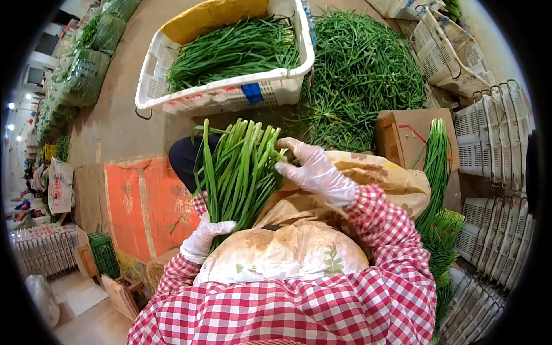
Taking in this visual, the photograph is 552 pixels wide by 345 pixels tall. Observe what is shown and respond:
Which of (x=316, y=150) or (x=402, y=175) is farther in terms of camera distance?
(x=402, y=175)

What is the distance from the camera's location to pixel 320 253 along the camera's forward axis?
198mm

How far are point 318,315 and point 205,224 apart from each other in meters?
0.249

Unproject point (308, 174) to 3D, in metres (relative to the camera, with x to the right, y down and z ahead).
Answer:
(0.057, -0.001, 0.263)

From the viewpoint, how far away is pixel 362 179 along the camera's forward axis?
35.2 cm

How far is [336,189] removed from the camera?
250 mm

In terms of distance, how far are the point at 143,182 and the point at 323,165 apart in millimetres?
1109

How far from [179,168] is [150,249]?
94.5cm

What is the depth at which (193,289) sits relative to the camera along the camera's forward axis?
16.1 cm

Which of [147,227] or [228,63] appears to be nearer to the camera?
[228,63]

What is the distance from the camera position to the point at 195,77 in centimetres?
61.5

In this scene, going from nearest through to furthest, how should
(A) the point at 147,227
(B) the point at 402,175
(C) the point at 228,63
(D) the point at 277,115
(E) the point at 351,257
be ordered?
(E) the point at 351,257 < (B) the point at 402,175 < (C) the point at 228,63 < (D) the point at 277,115 < (A) the point at 147,227

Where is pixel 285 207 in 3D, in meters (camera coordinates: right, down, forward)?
(0.027, 0.061, 0.324)

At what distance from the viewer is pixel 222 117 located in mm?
964

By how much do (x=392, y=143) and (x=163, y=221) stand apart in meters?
1.209

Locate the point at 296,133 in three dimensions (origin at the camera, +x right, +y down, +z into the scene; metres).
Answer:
(0.113, -0.186, 0.781)

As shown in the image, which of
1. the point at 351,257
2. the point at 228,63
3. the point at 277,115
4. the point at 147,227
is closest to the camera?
the point at 351,257

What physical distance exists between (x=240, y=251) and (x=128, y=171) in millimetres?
1213

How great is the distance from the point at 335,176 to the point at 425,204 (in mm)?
309

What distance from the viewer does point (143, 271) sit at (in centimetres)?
93.4

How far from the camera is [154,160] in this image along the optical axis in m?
0.888

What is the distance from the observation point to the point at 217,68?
62.7cm

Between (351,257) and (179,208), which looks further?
(179,208)
